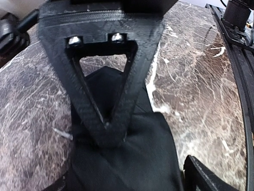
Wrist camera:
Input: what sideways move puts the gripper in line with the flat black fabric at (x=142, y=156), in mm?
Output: It's 3 millimetres to the right.
